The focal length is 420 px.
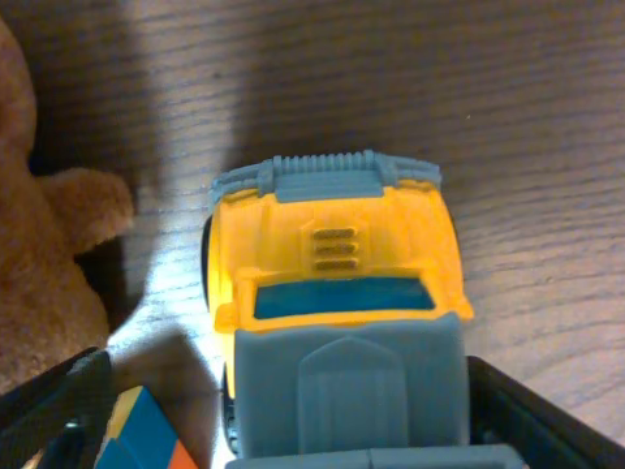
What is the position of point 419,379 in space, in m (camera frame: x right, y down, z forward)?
(0.018, 0.025, 0.074)

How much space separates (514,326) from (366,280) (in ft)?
0.283

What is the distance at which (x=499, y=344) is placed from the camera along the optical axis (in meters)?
0.147

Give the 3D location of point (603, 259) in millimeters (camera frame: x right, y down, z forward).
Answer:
(91, 8, 140)

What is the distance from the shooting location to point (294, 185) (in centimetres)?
9.4

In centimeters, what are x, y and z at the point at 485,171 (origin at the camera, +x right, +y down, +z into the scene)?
(5.1, -1.9, 12.9)

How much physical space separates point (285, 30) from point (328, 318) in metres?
0.081

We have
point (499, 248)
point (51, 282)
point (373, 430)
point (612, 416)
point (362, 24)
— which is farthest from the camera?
point (612, 416)

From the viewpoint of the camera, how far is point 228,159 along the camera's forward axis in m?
0.123

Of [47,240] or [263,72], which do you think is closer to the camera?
[47,240]

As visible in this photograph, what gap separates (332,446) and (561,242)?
0.343 ft

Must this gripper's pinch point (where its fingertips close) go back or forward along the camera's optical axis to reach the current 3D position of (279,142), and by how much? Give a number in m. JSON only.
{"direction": "forward", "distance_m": 0.028}

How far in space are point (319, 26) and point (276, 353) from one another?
8.8 centimetres

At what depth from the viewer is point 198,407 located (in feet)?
0.486

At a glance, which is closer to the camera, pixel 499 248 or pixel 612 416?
pixel 499 248

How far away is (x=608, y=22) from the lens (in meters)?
0.119

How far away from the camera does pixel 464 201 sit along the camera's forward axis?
0.131m

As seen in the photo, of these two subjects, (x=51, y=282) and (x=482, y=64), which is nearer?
(x=51, y=282)

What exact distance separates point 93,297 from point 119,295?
0.066 ft

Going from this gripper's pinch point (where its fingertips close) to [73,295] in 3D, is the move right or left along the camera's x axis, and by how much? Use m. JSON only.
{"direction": "left", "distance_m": 0.052}

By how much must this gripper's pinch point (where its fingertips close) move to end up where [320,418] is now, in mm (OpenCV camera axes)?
(9, -3, -23)

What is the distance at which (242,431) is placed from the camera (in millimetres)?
71

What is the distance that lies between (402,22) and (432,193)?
0.170 ft

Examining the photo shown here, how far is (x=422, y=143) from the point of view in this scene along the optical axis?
0.126m

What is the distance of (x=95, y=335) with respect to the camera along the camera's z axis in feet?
0.369

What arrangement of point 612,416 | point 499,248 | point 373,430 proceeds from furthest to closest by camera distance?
point 612,416 > point 499,248 > point 373,430

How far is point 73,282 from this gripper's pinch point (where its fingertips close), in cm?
5.8
